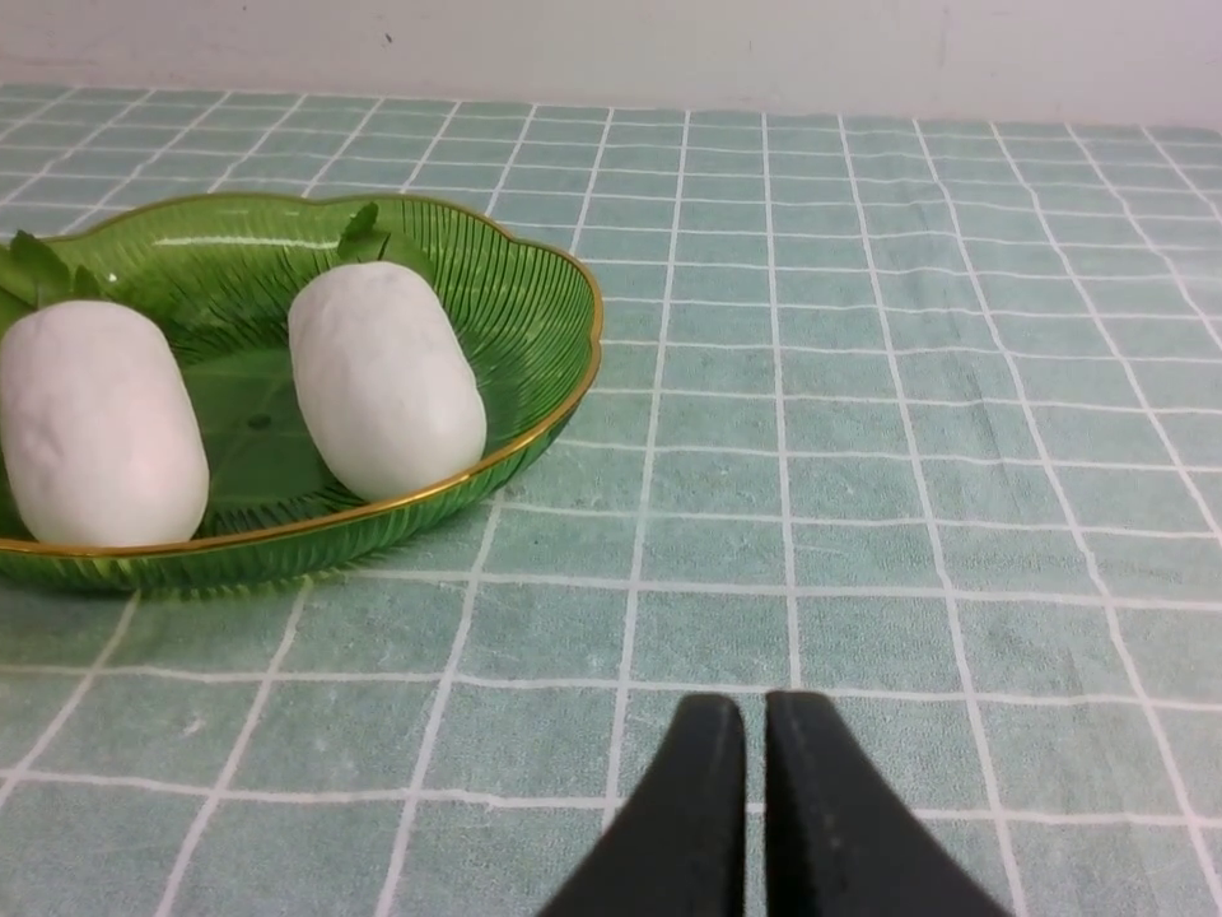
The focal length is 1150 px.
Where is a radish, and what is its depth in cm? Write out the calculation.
Pixel: (387, 396)
Edge pixels: (296, 389), (450, 323)
Apparent span = √((450 - 296)² + (389 - 323)²) = 168 px
Actual span ≈ 5.5 cm
Depth = focal length × actual span / apparent span = 1150 × 5.5 / 168 = 37.6 cm
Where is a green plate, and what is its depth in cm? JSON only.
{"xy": [206, 259], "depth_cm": 48.1}
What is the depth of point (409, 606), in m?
0.349
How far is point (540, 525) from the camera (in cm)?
38.4
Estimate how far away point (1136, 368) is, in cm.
48.4
